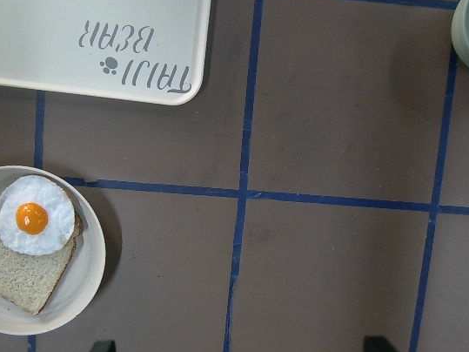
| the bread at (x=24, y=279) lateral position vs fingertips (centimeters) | left: 23 |
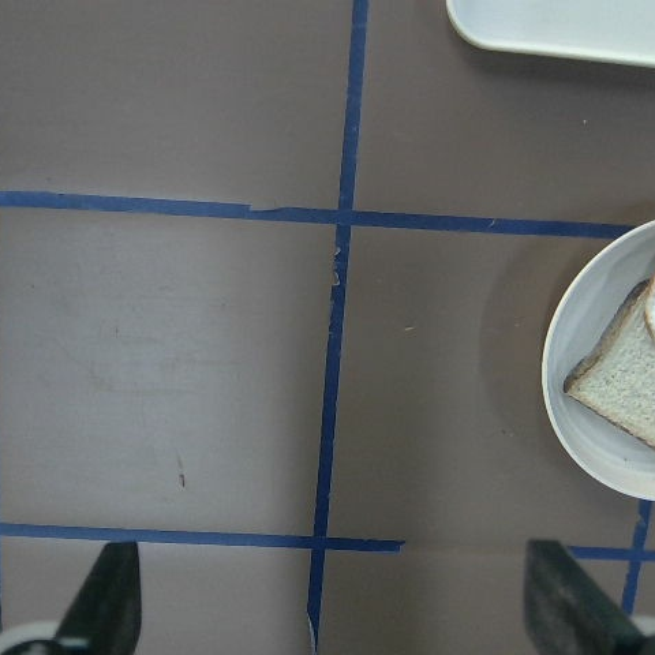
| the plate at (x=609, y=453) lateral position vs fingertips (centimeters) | right: 22 |
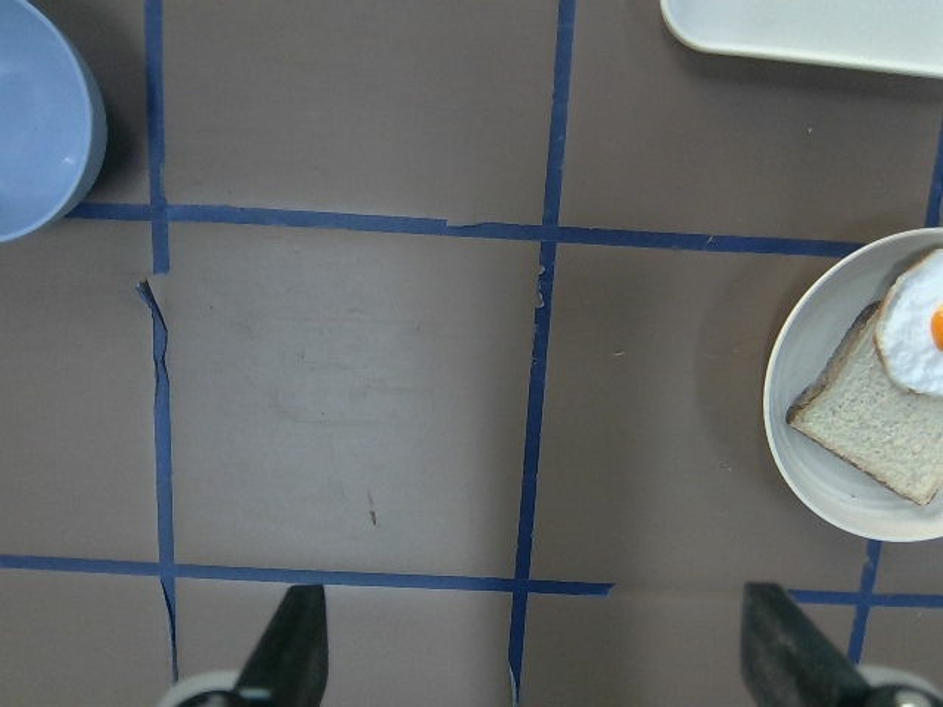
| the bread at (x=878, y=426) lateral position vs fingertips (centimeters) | right: 24 |
